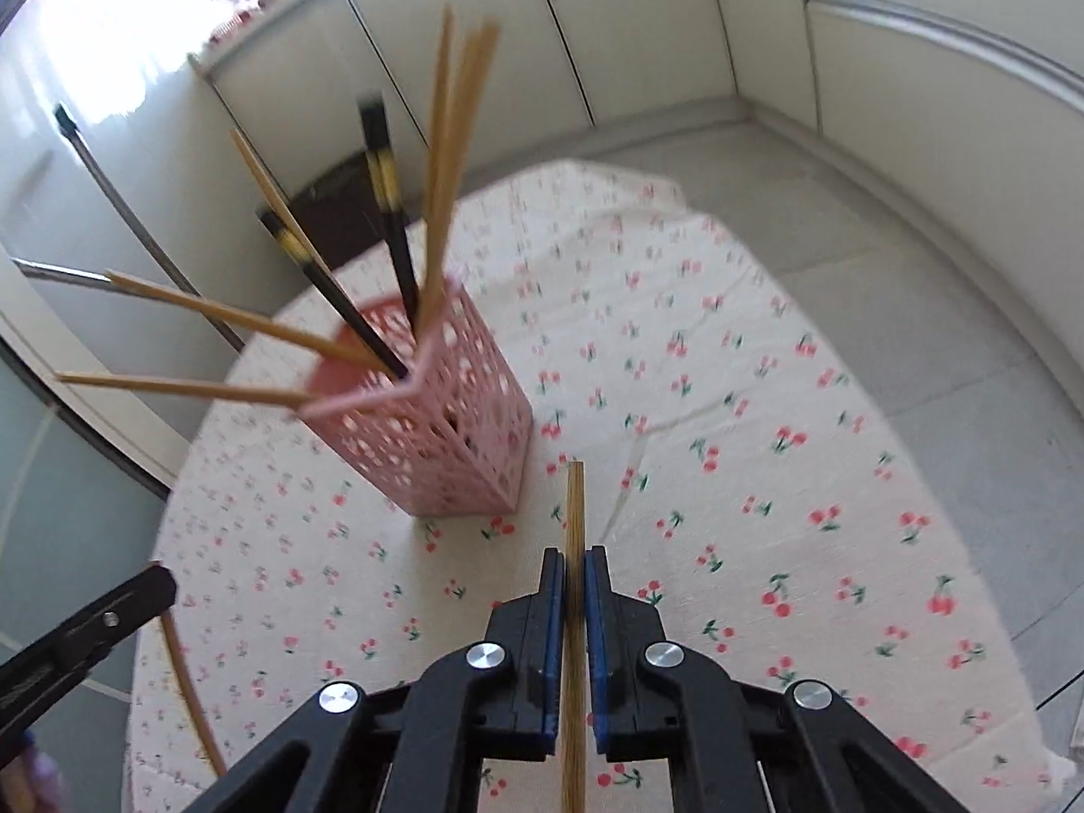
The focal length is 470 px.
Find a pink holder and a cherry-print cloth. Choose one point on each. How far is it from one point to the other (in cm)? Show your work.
Pink holder: pixel (439, 442), depth ~ 19.2 cm
Cherry-print cloth: pixel (756, 497), depth ~ 20.7 cm
Offset in the image plane ~ 14.2 cm
Depth offset = 20.7 - 19.2 = 1.5 cm
Straight-line distance = sqrt(offset in the image plane**2 + depth offset**2) = sqrt(14.2**2 + 1.5**2) = 14.3 cm
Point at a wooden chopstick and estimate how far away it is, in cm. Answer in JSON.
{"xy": [576, 666], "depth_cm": 11.9}
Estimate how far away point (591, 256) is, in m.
0.347
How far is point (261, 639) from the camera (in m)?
0.247
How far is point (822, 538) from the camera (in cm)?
18.6
